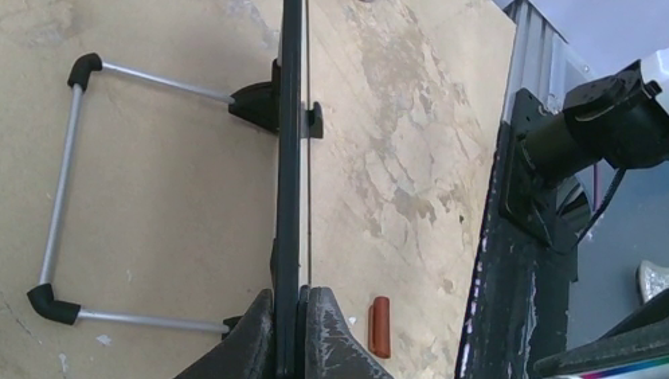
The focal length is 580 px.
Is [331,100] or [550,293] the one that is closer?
[331,100]

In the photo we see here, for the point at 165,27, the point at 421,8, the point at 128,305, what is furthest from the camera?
the point at 421,8

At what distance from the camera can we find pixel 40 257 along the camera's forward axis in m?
0.287

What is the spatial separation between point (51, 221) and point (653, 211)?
73.4 cm

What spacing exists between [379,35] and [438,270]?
23.5 centimetres

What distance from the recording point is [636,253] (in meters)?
0.681

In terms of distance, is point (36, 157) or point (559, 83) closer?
point (36, 157)

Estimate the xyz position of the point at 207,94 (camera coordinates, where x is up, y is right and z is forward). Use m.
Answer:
(0.064, -0.086, 0.394)

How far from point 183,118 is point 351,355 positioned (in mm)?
308

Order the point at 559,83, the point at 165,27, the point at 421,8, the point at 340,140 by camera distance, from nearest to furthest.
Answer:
the point at 165,27
the point at 340,140
the point at 421,8
the point at 559,83

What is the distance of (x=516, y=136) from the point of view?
610mm

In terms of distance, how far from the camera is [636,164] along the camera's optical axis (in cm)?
51.8

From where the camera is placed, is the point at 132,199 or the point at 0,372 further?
the point at 132,199

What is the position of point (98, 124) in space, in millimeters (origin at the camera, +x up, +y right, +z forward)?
(38, -139, 338)

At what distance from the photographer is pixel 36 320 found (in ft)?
0.897

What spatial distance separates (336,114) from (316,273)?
14.2 centimetres

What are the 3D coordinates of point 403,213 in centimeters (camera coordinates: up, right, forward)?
(-1.9, 5.6, 46.9)

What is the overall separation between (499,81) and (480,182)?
16.8 centimetres

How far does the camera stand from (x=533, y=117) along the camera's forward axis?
0.652m

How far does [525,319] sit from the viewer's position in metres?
0.494

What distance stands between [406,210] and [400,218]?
1.2cm

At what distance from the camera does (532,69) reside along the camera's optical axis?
72.3 cm

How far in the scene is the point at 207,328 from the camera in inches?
12.67
